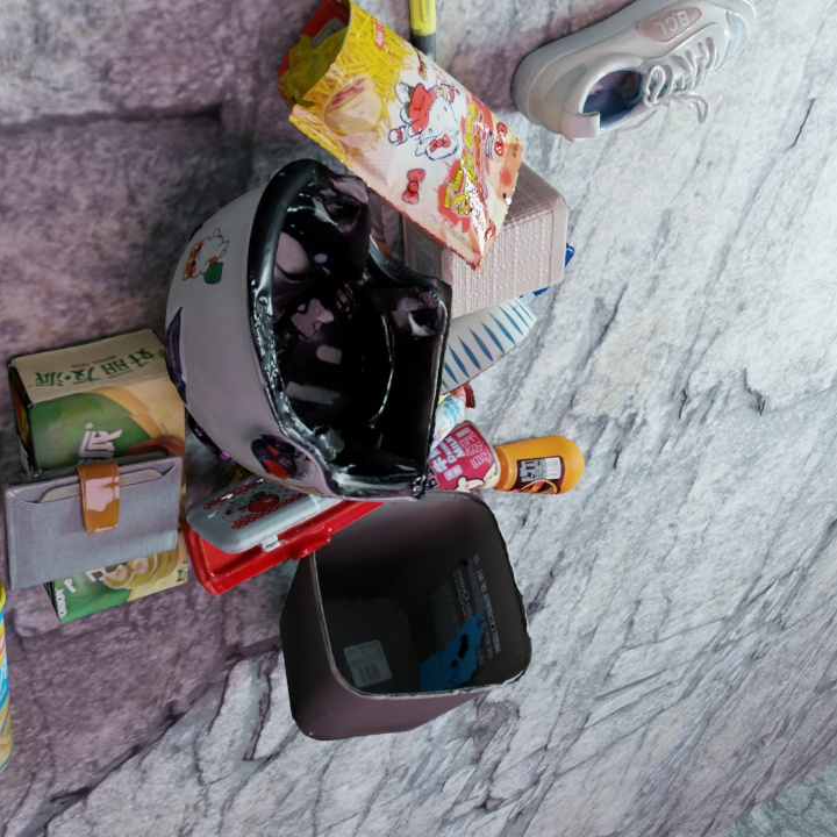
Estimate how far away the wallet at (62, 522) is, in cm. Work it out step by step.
Edges: (5, 540), (181, 496)
Physical size ≈ 13.4 cm
Apparent size = sqrt((181 - 5)^2 + (540 - 496)^2) = 181 px
Focal length ≈ 1070 px
Distance from the camera = focal length * physical size / apparent size = 1070 * 13.4 / 181 = 79.2 cm
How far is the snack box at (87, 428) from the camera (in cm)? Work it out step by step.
Edges: (85, 342), (133, 600)
Physical size ≈ 20.8 cm
Apparent size = sqrt((133 - 85)^2 + (600 - 342)^2) = 262 px
Distance from the camera = focal length * physical size / apparent size = 1070 * 20.8 / 262 = 84.9 cm
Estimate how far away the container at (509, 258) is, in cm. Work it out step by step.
Edges: (408, 266), (562, 197)
Physical size ≈ 14.1 cm
Apparent size = sqrt((562 - 408)^2 + (266 - 197)^2) = 169 px
Distance from the camera = focal length * physical size / apparent size = 1070 * 14.1 / 169 = 89.3 cm
